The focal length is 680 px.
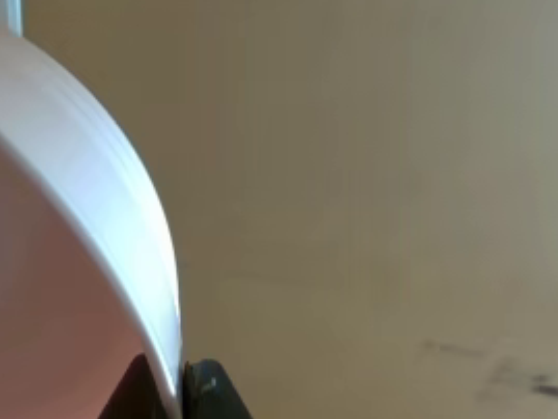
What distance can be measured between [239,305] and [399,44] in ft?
1.410

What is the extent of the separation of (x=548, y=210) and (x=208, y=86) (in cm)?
38.0

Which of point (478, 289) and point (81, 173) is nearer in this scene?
point (81, 173)

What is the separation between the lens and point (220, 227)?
81.4 cm

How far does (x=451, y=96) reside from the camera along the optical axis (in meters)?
0.665

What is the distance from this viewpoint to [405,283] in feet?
2.796

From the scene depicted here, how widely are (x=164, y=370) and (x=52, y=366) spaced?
68 mm

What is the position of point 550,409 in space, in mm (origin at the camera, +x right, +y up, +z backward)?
(363, -269, -1006)

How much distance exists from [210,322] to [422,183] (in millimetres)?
367

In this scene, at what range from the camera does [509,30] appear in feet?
2.013

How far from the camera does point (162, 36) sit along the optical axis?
63.5 cm

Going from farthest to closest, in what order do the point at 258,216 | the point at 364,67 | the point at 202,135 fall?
the point at 258,216
the point at 202,135
the point at 364,67

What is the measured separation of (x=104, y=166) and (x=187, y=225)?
735mm

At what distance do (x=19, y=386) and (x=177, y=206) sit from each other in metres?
0.663

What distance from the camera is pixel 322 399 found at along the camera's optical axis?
103.4 cm

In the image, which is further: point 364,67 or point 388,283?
point 388,283

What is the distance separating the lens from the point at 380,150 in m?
0.717

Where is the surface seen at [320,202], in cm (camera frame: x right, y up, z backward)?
(4.4, 0.9, -77.3)

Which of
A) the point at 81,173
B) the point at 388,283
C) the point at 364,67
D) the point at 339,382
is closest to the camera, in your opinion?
the point at 81,173

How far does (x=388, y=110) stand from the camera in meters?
0.681

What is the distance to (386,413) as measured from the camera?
41.12 inches

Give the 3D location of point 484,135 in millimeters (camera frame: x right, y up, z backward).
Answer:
(199, 74, -695)
